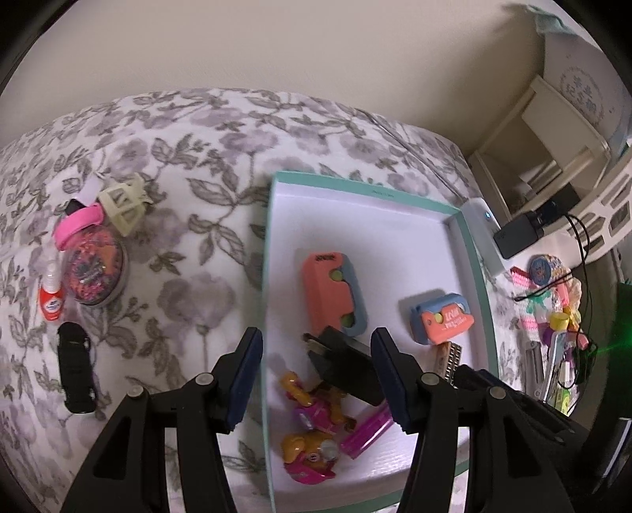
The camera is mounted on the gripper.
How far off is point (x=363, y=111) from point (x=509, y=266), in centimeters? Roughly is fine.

Approximately 33 cm.

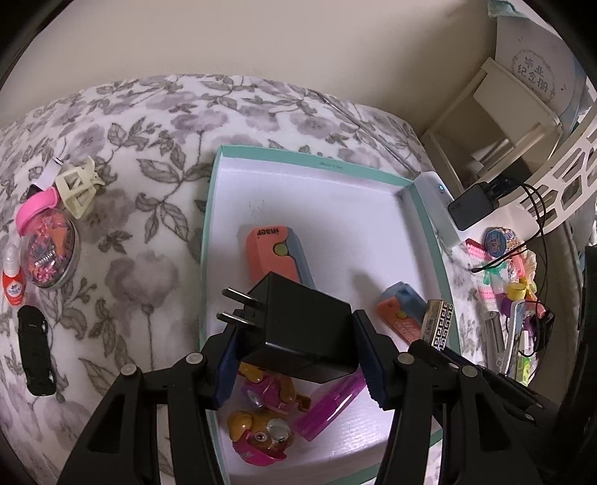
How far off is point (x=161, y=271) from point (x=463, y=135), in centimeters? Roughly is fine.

Approximately 71 cm.

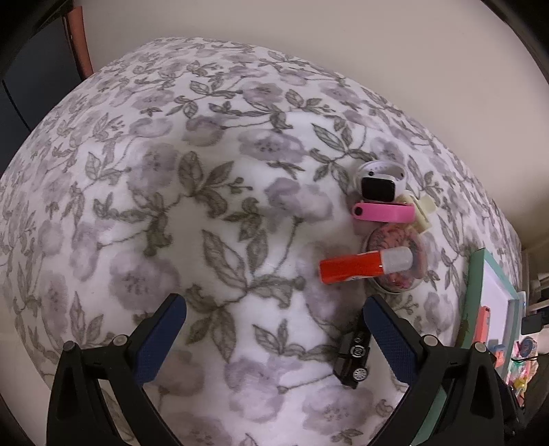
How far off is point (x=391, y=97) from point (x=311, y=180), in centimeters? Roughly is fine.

Approximately 31 cm.

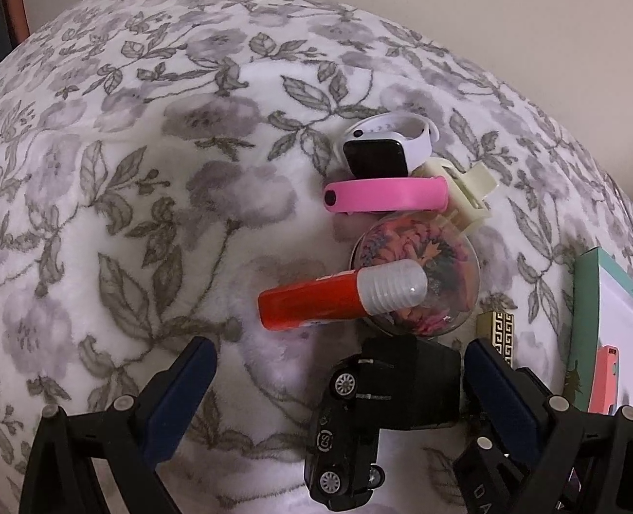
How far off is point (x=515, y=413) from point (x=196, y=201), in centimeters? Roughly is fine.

Approximately 18 cm.

